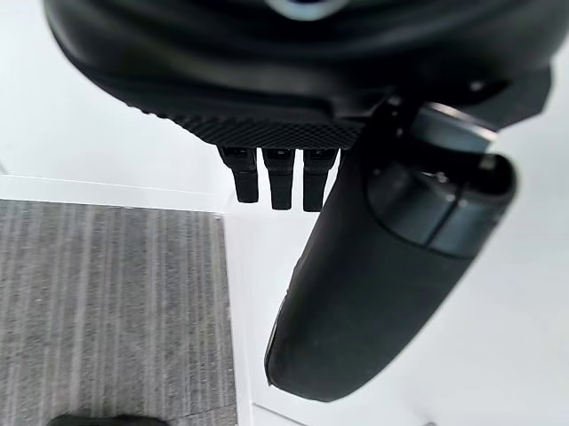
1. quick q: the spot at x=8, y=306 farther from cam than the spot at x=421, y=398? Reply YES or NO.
YES
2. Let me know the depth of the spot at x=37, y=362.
About 440 mm.
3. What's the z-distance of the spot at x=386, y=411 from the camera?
203 mm from the camera.
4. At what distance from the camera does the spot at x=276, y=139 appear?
It's about 77 mm away.
